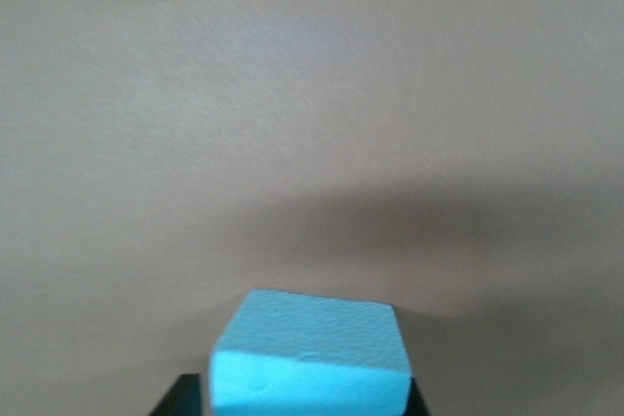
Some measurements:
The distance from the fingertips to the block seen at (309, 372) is 3.8 centimetres.
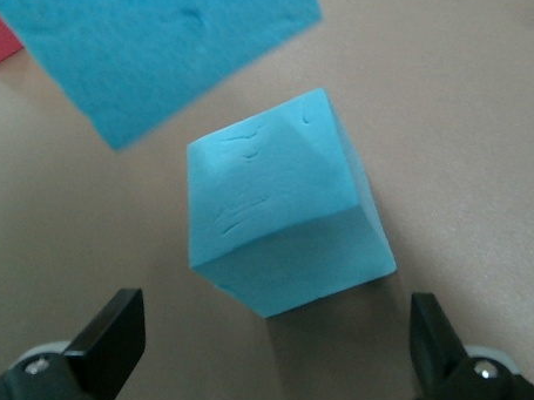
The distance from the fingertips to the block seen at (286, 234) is 2.8 centimetres.
